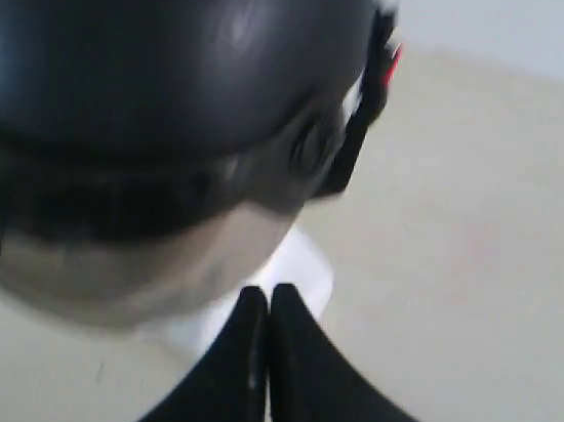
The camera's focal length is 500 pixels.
How far is the spot at pixel <66, 381> from where the picture was taken (inches)?
Answer: I'd say 19.1 inches.
How far is the spot at pixel <390, 383> from me, looking through this camera (inches)?
Answer: 18.0 inches from the camera.
Which is nearest the camera out of the spot at pixel <446, 36> and the spot at pixel <548, 405>?
Answer: Closer: the spot at pixel <548, 405>
what is distance of the spot at pixel <162, 345> to the camera
Use inches.
Answer: Depth: 19.6 inches.
Tell me the distance from the viewpoint to the spot at pixel <469, 357>. Use inches.
Answer: About 18.2 inches.
how far away is the spot at pixel <559, 406> from the camera in this shot
Use inches.
Answer: It's about 17.0 inches away.
how far is the spot at pixel <548, 405> from the spot at pixel <446, 36> in real life
Use inches.
Answer: Around 19.4 inches.
